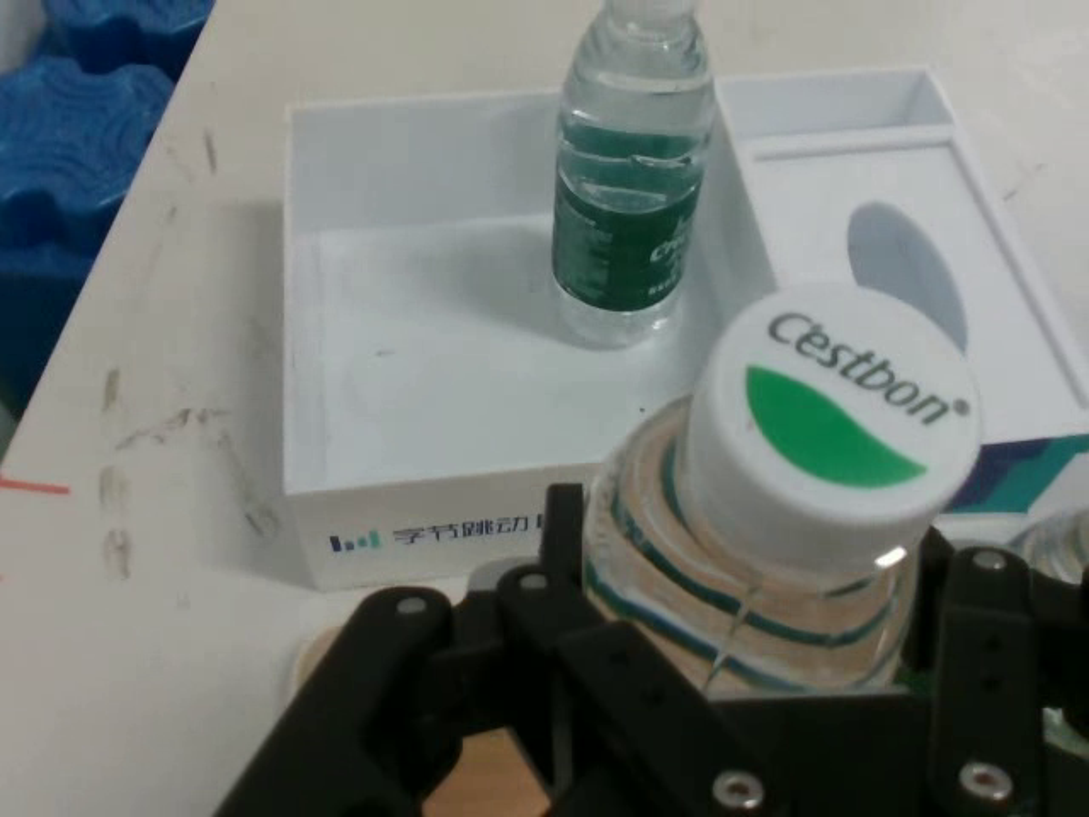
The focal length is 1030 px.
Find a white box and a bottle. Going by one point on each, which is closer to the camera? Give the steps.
White box: pixel (439, 395), depth ~ 45.8 cm
Bottle: pixel (637, 109), depth ~ 37.1 cm
Depths: 37.1 < 45.8
Closer to the camera: bottle
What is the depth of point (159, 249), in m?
0.505
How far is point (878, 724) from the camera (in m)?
0.112
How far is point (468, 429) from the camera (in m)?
0.449
